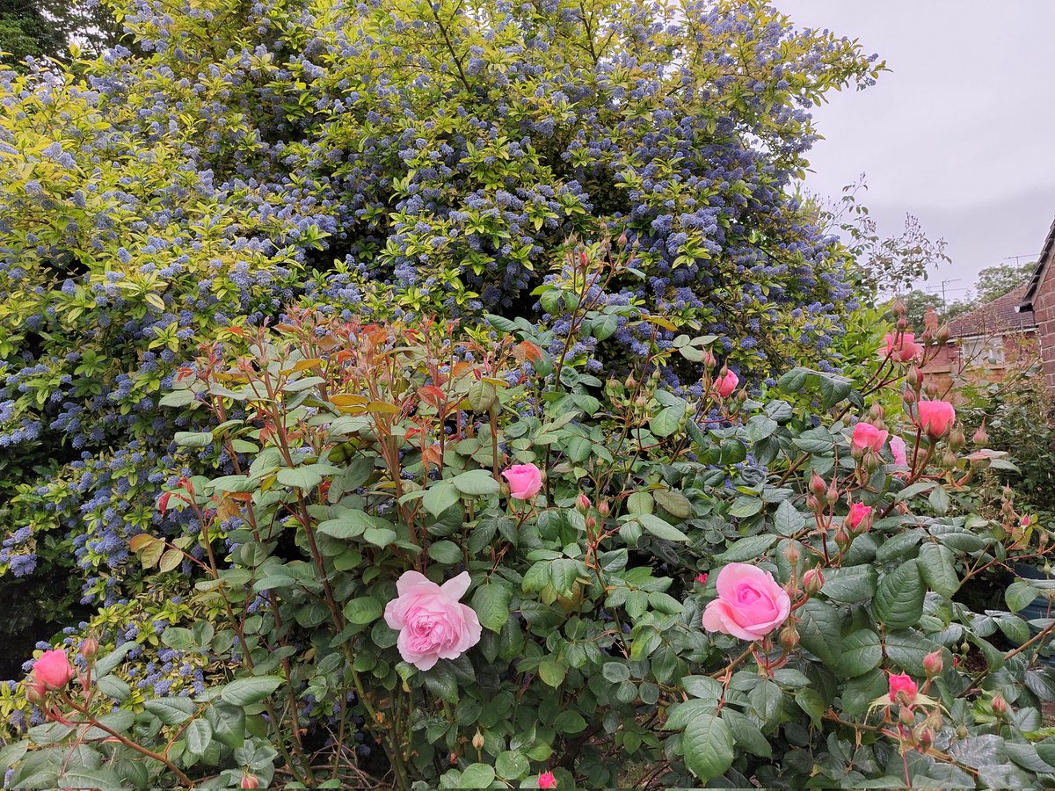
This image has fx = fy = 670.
required jaw opening for the pink rose bloom at (432,619) - 9.4 cm
the serrated leaf at (900,597) real-world length - 6.2 cm
the serrated leaf at (900,597) breadth - 4.1 cm
